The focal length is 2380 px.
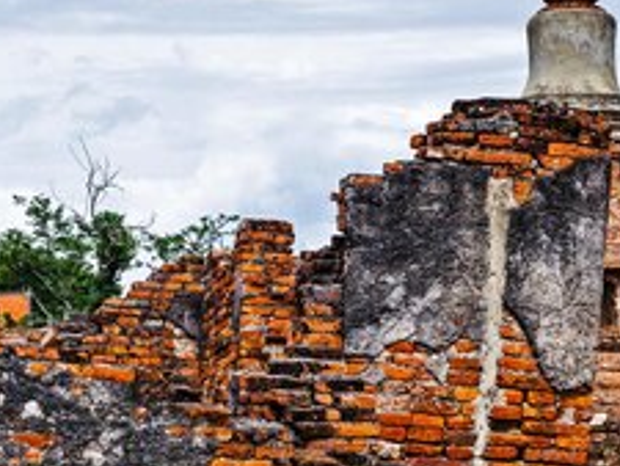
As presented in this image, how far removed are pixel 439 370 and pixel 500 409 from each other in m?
0.27

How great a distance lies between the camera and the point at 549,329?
8.74 m

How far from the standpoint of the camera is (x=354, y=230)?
861cm

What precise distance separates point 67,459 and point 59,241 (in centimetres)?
4028

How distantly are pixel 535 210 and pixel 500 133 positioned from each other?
31 centimetres

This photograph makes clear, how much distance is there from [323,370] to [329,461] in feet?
1.74

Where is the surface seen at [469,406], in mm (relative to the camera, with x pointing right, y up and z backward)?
(583, -634, -8671)

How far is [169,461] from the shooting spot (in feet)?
25.7

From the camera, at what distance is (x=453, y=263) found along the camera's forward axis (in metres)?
8.66

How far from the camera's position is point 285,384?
27.2 feet

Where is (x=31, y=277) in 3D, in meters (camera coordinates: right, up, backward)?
(-5.62, -0.89, -47.92)

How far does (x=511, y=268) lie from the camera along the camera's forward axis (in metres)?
8.71

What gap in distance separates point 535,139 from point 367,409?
1222 mm

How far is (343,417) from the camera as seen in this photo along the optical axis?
838 cm

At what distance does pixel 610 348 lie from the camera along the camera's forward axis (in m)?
26.5

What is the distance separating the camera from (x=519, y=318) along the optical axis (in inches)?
343

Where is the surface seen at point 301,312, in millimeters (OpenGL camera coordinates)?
(-30, -291, -8653)
